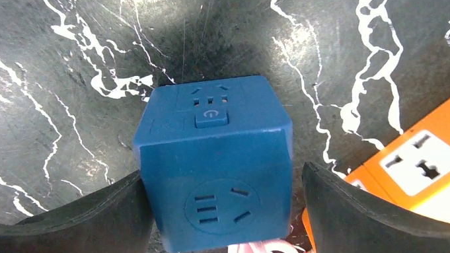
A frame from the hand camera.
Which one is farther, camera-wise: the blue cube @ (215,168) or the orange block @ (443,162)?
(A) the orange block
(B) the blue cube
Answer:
(A) the orange block
